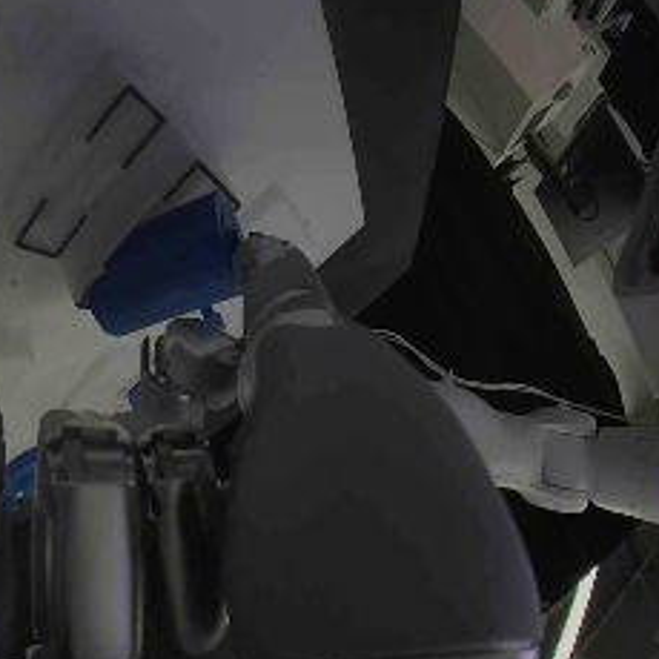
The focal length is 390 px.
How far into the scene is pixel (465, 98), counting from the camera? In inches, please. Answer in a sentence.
From the lens, pixel (465, 98) is about 54.5in away.
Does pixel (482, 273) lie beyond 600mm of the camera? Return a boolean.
True
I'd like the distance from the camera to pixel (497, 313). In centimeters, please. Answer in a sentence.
The z-distance from the camera to pixel (497, 313) is 126.6cm.
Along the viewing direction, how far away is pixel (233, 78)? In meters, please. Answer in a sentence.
In camera coordinates, pixel (233, 78) has a depth of 0.128m.
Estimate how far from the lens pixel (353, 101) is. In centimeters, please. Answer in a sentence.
From where the picture was taken, pixel (353, 101) is about 19.7cm away.
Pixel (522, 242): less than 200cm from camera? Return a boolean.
True
